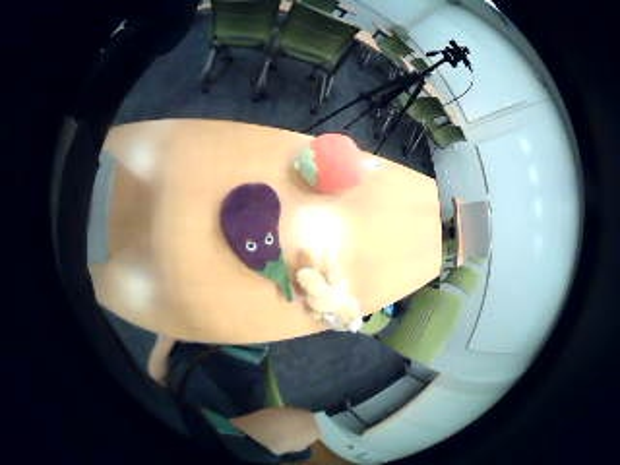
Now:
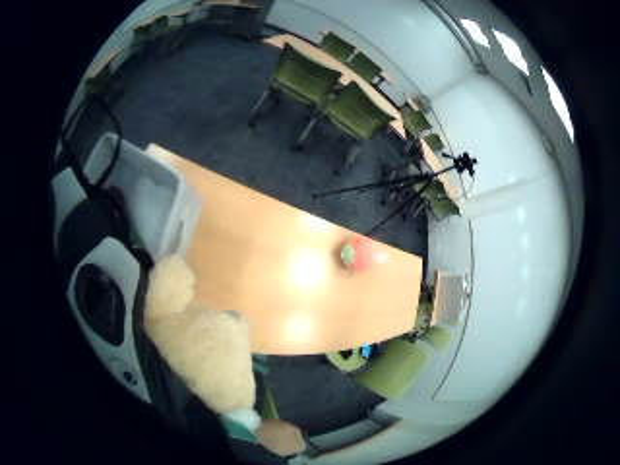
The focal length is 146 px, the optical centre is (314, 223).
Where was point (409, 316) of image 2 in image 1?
[436, 255]
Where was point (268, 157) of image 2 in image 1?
[228, 113]
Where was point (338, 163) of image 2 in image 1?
[313, 102]
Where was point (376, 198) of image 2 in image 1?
[368, 131]
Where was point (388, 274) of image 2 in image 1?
[396, 193]
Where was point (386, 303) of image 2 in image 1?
[402, 237]
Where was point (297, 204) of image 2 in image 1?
hidden
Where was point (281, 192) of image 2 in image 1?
hidden
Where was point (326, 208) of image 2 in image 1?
hidden
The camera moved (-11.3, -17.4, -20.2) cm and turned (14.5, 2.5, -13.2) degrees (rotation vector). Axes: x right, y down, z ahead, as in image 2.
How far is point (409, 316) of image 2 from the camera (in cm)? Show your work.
Same point in image 1: (436, 255)
Lens distortion: too large to triangulate
Estimated depth ≈ 68.8 cm
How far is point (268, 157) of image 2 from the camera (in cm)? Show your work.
Same point in image 1: (228, 113)
Lens distortion: too large to triangulate
Estimated depth ≈ 129.0 cm
